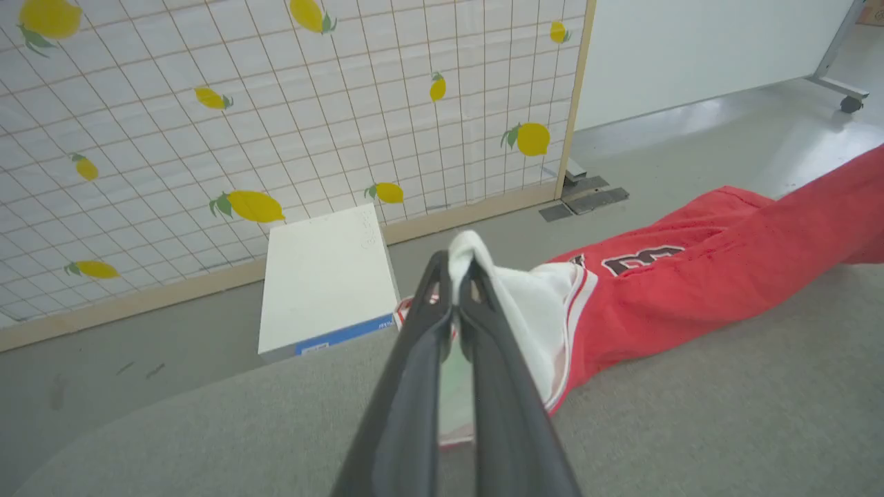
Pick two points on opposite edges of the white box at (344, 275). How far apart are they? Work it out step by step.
Physical span: about 23.1 cm
Opposite edges: (263, 297), (390, 264)
Span in the image = sqrt((390 - 263)^2 + (297 - 264)^2) = 131 px
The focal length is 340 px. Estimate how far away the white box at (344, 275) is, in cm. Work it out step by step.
Depth = focal length * physical span / span in the image = 340 * 23.1 / 131 = 60.0 cm
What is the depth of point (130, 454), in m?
0.22
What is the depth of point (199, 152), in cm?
55.8
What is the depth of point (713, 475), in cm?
17.3
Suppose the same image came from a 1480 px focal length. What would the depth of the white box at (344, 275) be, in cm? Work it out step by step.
Depth = focal length * physical span / span in the image = 1480 * 23.1 / 131 = 261.0 cm
